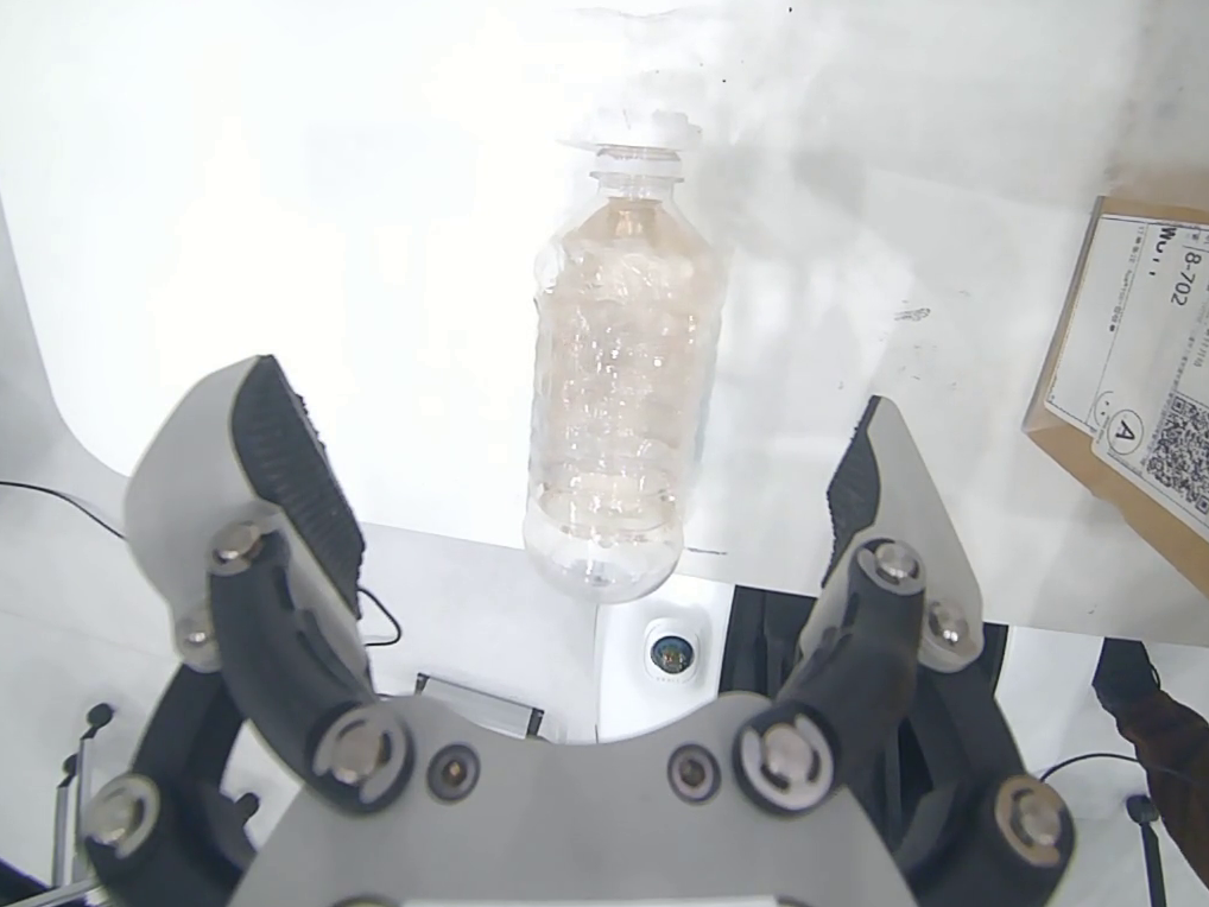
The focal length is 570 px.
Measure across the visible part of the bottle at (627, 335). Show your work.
Physical size: about 16.7 cm
Edge pixels: (615, 601), (636, 144)
Apparent size = sqrt((636 - 615)^2 + (601 - 144)^2) = 457 px
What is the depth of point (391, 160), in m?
0.234
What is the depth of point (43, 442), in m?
1.162
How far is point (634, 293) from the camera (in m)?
0.181
